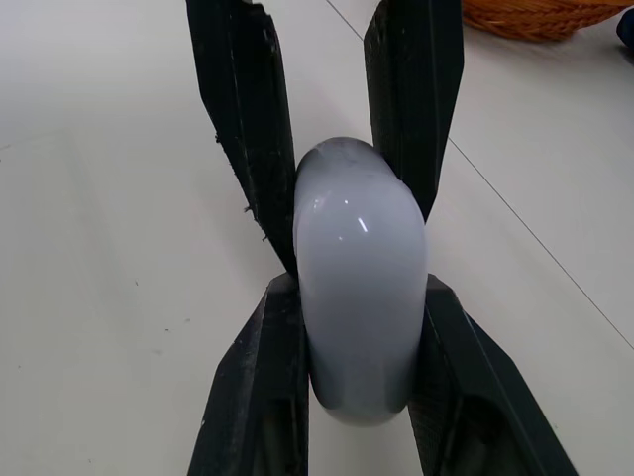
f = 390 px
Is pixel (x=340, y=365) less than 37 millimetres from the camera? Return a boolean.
false

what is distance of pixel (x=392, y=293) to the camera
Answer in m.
0.060 metres

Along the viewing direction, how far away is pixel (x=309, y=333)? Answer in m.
0.066 metres

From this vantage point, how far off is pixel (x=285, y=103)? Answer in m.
0.072 metres

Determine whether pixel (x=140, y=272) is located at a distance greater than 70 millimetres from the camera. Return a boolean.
true

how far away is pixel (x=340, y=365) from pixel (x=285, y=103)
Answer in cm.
4.8 centimetres

